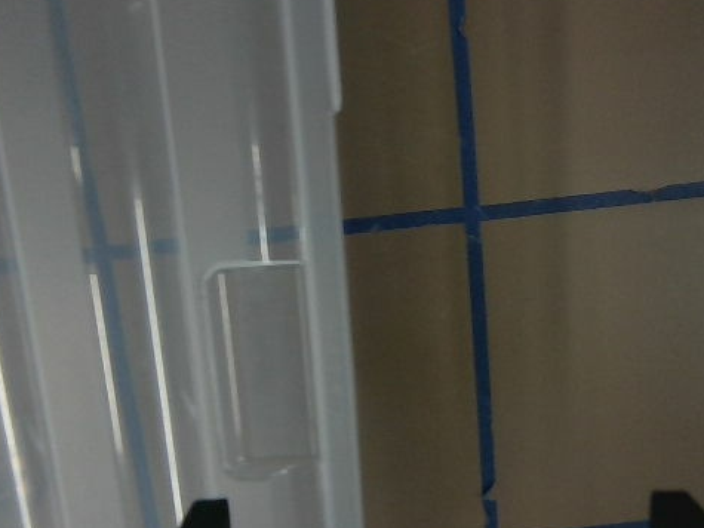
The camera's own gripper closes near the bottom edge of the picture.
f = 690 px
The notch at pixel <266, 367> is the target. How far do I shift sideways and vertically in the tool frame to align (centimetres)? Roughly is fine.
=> 9 left / 4 down
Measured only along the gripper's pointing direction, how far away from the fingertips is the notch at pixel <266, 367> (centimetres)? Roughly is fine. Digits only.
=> 29
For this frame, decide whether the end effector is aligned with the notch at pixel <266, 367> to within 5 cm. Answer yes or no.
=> No.
